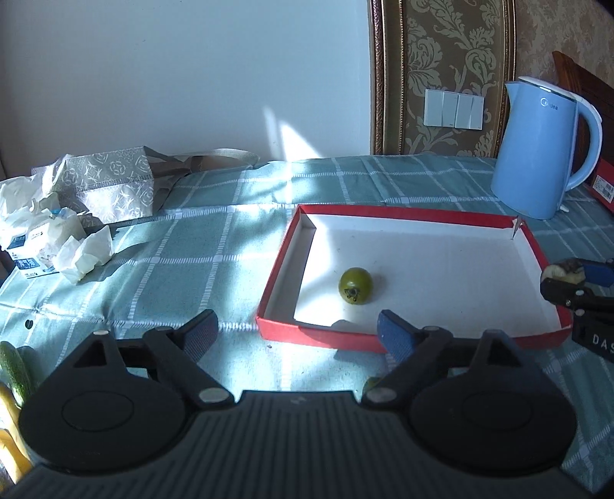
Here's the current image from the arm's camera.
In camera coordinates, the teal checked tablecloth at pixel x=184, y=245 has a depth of 38 cm.
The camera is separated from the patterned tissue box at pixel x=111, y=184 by 41 cm.
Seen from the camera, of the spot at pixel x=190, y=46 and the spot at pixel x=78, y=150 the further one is the spot at pixel x=78, y=150.
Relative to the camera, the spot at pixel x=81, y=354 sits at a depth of 7 cm.
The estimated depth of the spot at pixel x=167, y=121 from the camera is 64 cm.
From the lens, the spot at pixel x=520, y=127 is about 34 cm away.
